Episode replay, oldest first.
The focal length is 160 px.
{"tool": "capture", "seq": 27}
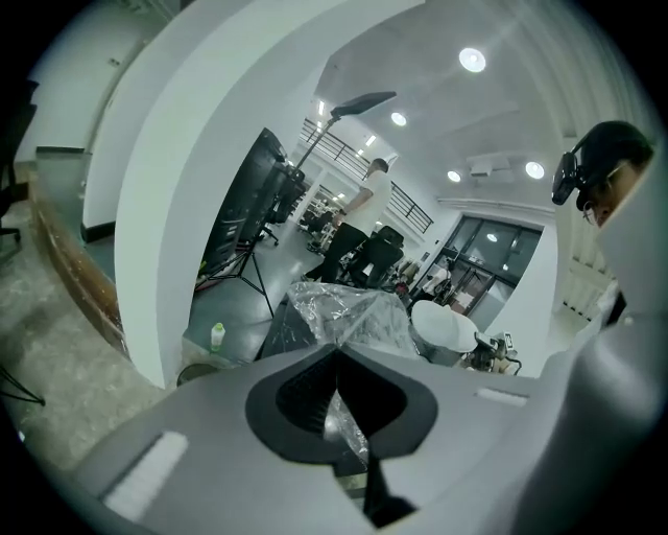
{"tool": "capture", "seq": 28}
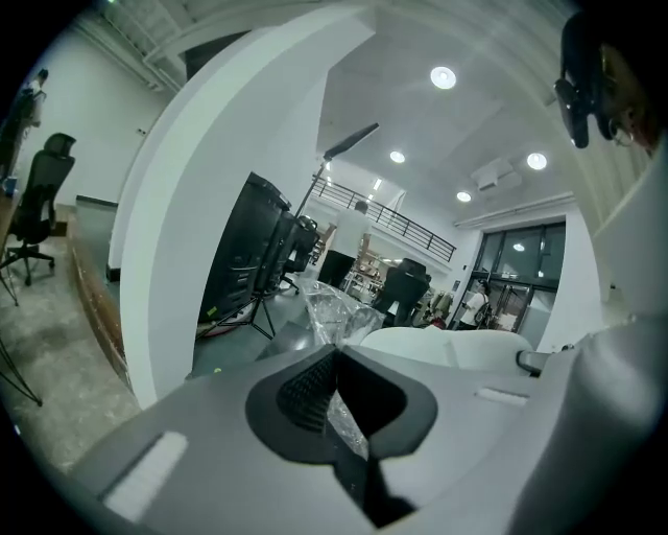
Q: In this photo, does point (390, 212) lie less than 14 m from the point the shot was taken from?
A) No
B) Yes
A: B
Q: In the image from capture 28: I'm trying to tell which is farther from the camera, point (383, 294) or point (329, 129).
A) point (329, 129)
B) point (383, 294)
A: A
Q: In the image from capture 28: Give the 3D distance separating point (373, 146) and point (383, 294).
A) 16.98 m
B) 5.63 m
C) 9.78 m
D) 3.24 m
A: B
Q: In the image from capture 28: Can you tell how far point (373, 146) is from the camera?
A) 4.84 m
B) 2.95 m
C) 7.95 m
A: A
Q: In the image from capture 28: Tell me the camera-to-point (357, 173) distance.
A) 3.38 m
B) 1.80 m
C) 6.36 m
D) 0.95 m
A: C
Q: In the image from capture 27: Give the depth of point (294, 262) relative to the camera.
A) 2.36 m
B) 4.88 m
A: A
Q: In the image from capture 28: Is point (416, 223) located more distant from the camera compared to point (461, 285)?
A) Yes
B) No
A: A
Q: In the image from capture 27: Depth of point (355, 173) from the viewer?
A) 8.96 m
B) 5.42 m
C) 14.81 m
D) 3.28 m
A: B
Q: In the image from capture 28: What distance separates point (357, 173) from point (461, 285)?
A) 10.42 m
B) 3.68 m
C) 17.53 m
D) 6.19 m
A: D
